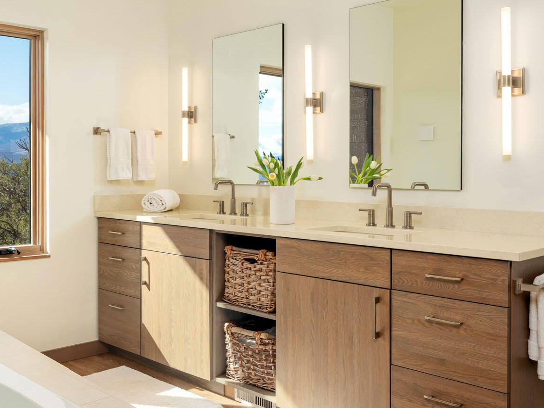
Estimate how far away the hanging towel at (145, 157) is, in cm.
414.6
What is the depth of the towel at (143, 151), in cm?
414.6
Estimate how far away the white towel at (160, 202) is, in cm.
411.7
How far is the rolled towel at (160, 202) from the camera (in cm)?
411.7
